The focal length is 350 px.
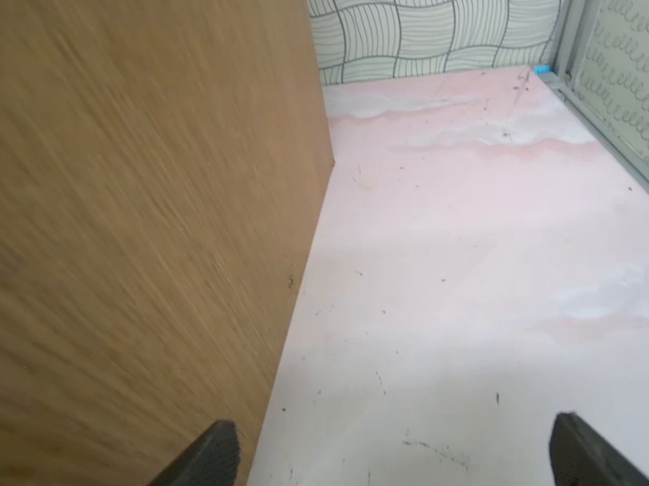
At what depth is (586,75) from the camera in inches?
15.59

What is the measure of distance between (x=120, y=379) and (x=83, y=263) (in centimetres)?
3.0

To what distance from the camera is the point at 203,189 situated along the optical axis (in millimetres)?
133

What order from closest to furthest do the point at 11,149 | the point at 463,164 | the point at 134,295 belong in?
the point at 11,149 < the point at 134,295 < the point at 463,164

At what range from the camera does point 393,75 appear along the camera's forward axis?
1.495 feet

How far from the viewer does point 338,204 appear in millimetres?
287

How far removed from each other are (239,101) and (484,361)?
0.560 feet

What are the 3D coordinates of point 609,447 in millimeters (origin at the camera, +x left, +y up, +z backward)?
(-64, -43, -70)

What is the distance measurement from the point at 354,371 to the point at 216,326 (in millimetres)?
85

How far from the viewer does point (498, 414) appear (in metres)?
0.165

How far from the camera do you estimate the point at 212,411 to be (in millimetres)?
144

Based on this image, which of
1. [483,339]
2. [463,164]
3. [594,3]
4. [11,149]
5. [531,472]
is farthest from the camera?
[594,3]

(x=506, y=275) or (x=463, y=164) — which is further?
(x=463, y=164)

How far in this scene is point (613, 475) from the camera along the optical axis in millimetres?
63

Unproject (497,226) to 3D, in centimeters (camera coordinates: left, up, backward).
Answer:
(-12.8, 1.1, -24.1)

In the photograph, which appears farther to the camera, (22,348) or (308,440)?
(308,440)

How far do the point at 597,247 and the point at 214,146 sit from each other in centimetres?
24.0

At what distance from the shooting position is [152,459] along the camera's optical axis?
0.114 m

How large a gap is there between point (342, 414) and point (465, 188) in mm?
186

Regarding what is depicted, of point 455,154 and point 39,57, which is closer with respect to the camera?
point 39,57

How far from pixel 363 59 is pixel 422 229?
0.285m

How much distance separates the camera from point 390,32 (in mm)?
421

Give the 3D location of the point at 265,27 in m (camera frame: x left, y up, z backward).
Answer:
(0.027, 0.097, -0.176)
